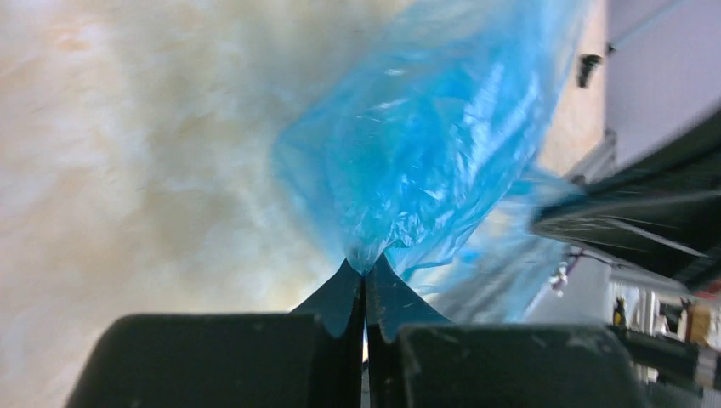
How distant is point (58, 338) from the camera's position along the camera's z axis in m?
0.133

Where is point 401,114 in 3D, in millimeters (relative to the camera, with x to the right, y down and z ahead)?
(18, -47, 192)

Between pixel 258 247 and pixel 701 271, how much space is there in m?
0.224

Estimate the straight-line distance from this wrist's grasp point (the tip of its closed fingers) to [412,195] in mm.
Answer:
42

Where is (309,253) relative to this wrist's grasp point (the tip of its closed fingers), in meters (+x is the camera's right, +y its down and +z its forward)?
(-0.033, 0.009, 0.062)

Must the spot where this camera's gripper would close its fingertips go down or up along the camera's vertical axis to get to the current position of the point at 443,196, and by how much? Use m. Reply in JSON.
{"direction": "up", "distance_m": 0.023}

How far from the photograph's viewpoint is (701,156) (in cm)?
16.8

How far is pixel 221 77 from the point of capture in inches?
6.50

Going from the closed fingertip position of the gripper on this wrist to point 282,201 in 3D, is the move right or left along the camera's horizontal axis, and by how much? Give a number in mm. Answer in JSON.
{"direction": "left", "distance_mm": 44}

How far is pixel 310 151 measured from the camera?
7.85 inches

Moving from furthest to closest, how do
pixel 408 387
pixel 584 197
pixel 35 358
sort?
1. pixel 584 197
2. pixel 35 358
3. pixel 408 387

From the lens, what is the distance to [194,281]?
16.6 centimetres

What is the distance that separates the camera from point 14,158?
0.120m

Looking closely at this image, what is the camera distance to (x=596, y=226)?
0.636ft

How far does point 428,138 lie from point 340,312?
129 millimetres

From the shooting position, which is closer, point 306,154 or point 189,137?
point 189,137

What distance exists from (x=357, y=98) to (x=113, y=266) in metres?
0.141

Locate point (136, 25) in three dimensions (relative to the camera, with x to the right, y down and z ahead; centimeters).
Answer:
(-8.9, -6.9, 14.0)

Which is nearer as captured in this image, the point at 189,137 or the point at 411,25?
the point at 189,137

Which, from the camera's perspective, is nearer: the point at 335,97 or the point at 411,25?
the point at 335,97

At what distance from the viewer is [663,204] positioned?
174mm

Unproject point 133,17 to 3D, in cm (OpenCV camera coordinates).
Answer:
(-9.0, -7.2, 13.9)

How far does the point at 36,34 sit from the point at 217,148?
7.0 cm

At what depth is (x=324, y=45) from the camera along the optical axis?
0.665 feet

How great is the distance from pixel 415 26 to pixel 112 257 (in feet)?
0.725

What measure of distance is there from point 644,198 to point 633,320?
1.031 m

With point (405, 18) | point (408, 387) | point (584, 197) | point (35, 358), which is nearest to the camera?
point (408, 387)
